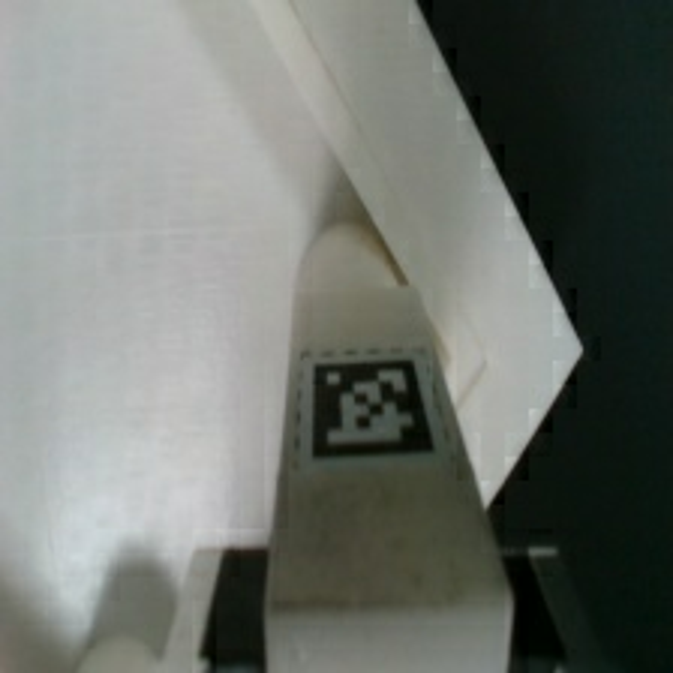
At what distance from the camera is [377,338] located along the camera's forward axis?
0.309ft

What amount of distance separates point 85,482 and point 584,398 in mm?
170

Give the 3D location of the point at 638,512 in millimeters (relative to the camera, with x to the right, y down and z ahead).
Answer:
(114, 39, 183)

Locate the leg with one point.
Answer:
[368, 422]

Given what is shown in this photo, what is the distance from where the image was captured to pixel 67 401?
0.483 ft

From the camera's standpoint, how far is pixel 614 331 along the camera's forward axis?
0.166 meters

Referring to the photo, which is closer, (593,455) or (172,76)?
(172,76)

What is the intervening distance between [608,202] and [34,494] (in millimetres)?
193

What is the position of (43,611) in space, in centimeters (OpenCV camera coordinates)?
(-10.1, 5.3, 16.0)

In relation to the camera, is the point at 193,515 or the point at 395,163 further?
the point at 193,515

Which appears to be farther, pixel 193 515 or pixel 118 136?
pixel 193 515

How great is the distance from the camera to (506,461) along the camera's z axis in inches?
5.48

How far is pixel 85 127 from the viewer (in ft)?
0.433

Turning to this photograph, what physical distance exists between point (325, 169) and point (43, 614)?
0.127 m

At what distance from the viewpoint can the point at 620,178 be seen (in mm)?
155

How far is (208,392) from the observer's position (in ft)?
0.498

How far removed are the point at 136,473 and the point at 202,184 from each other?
5.9cm

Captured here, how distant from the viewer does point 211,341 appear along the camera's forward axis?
148 millimetres
